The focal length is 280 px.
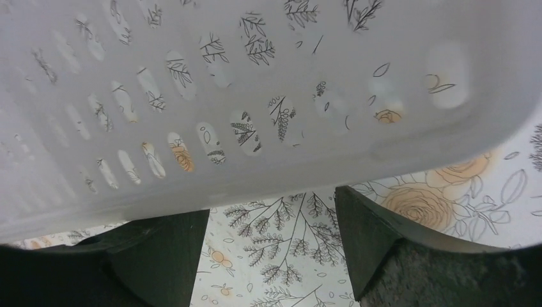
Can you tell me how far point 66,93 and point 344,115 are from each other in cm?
19.4

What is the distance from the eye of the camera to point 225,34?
151 millimetres

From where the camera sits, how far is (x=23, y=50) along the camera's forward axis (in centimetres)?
18.9

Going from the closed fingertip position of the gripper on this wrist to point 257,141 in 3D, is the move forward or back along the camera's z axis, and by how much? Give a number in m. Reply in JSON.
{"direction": "forward", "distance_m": 0.023}

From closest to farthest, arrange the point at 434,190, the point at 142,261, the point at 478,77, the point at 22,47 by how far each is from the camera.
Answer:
the point at 142,261 → the point at 478,77 → the point at 434,190 → the point at 22,47

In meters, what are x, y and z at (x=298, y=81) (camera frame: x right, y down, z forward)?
(0.014, -0.041, 0.150)

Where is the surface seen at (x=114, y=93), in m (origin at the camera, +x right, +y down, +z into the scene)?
(-0.109, -0.043, 0.187)

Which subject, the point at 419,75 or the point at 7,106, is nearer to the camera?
the point at 419,75

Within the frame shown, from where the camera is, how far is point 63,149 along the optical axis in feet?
0.719

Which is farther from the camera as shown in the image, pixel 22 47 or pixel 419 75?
pixel 22 47

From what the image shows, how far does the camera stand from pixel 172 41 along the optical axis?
161 mm

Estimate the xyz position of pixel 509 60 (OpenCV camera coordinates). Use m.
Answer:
(0.103, -0.042, 0.120)

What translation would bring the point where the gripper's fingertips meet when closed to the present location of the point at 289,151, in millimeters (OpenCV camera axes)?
(11, -22, 20)

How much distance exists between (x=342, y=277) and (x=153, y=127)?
6.77 inches

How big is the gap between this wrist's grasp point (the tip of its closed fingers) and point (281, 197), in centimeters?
4.0

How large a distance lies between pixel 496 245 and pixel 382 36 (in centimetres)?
13.4

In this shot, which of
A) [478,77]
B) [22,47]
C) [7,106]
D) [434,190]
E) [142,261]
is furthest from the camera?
[7,106]

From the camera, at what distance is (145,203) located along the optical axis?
22.2 cm

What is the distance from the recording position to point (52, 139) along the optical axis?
0.216 metres

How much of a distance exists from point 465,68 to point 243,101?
0.372ft

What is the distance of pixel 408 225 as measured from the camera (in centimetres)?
8.9

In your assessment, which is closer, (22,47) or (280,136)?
(280,136)

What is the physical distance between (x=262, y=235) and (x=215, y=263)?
61 millimetres

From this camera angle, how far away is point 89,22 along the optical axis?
0.170m

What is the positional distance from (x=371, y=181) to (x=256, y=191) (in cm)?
7.6

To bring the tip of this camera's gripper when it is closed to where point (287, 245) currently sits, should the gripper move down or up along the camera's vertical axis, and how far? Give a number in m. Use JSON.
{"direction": "down", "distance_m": 0.047}

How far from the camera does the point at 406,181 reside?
15.7cm
